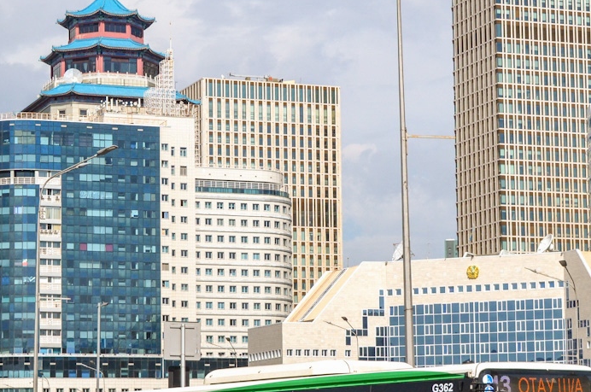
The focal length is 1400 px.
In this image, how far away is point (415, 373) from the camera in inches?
716

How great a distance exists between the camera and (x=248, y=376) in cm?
2021

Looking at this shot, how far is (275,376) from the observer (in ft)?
64.4

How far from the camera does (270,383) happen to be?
1955cm

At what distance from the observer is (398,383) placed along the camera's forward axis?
18171 millimetres

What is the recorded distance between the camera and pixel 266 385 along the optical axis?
1958cm

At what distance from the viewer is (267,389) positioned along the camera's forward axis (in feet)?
64.0

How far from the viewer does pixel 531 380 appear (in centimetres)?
1768
